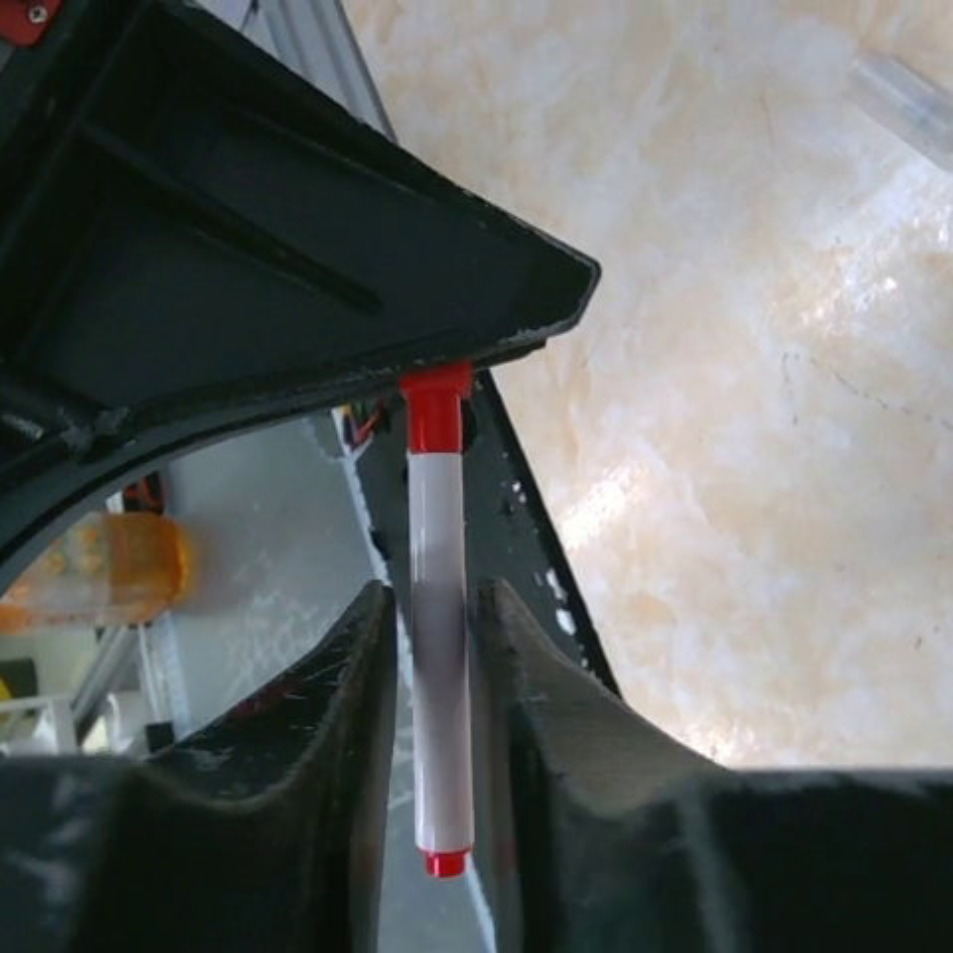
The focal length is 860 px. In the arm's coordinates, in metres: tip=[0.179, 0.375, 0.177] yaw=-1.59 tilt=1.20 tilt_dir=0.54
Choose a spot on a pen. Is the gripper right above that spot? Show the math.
Pen: pixel (433, 388)
Going straight down, the gripper lands at: (897, 570)
Error right in the image ≈ 0.008 m, after correcting for the viewing angle (in raw pixels, the point is left of the landing spot)
Error up in the image ≈ 0.035 m
Image right, in the arm's axes = (cos(yaw), sin(yaw)) = (cos(-1.59), sin(-1.59)) = (-0.019, -1.000)
Image up, in the arm's axes = (-sin(yaw), cos(yaw)) = (1.000, -0.019)
Move = error right * image right + error up * image up = 0.008 * (-0.019, -1.000) + 0.035 * (1.000, -0.019) = (0.035, -0.009) m
New position = tip + move = (0.179, 0.375) + (0.035, -0.009) = (0.214, 0.366) m
Distance to move = sqrt(0.035^2 + (-0.009)^2) = 0.036 m
Lined up (within 0.02 m)? 0.036 >= 0.02, so no
